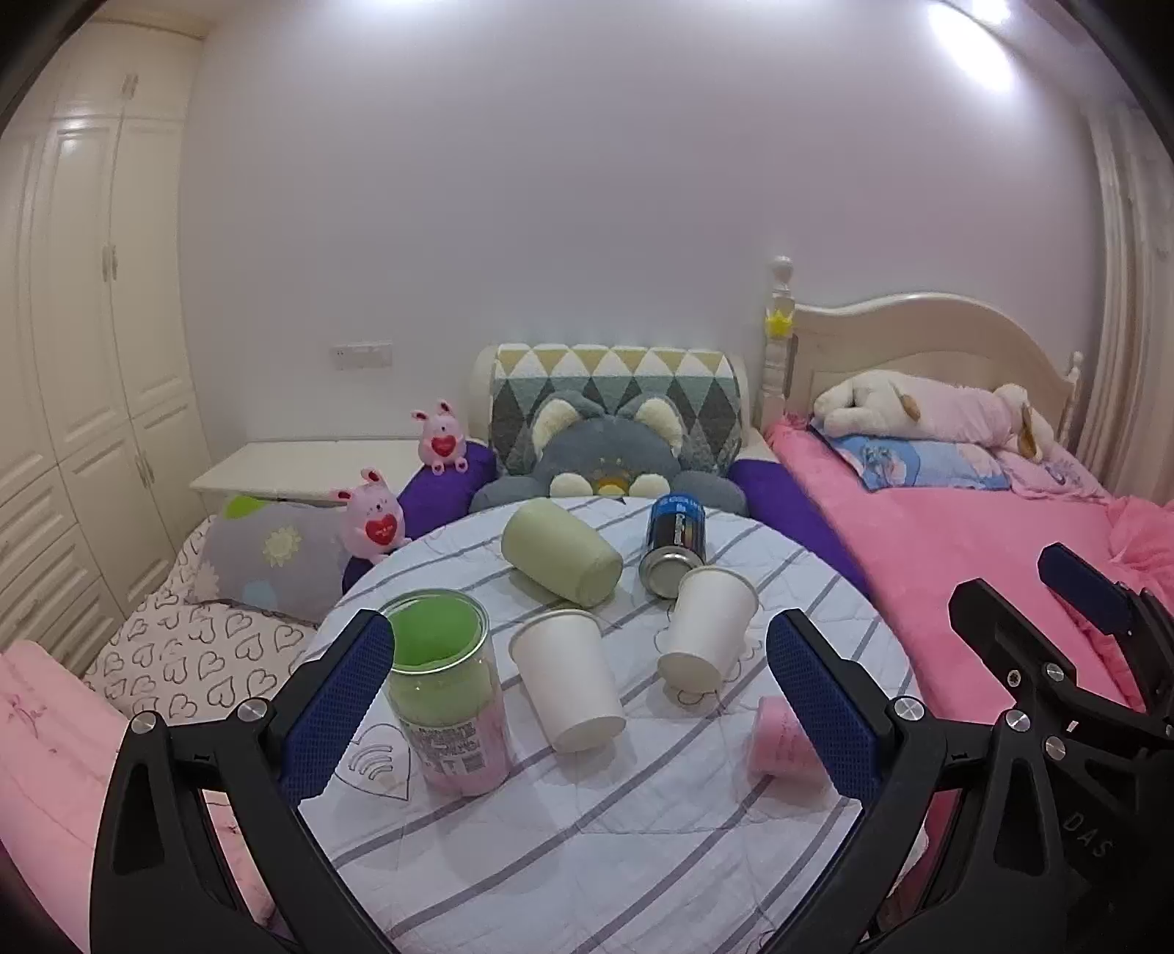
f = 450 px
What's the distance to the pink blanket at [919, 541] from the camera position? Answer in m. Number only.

0.724

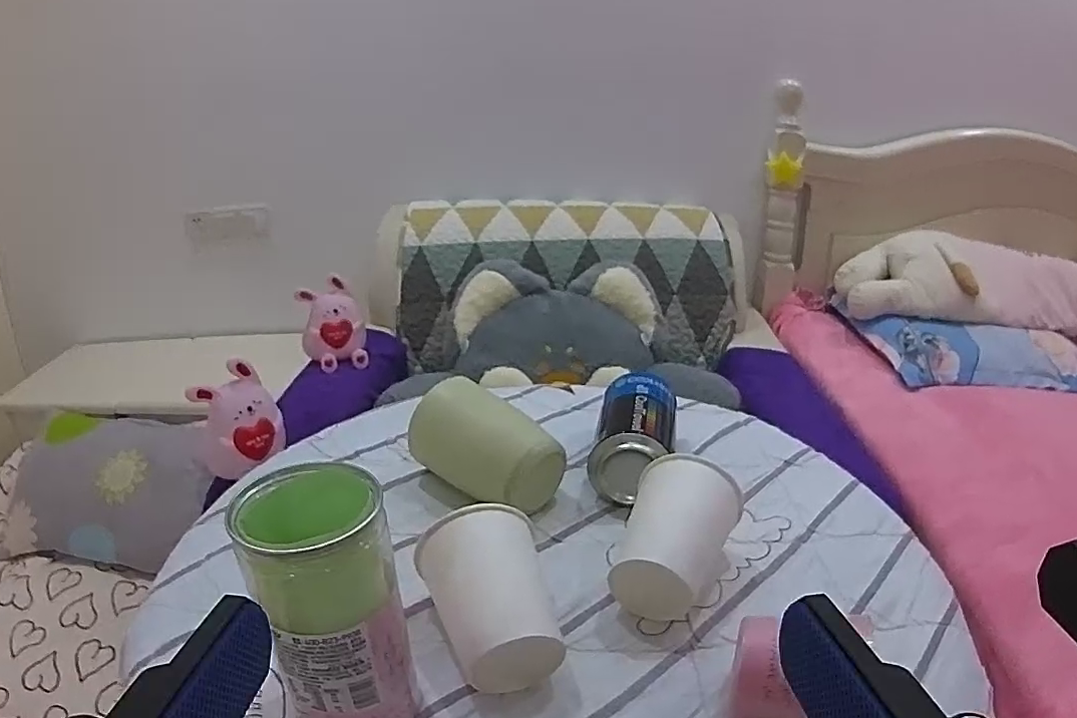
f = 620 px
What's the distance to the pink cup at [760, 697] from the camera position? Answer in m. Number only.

0.258

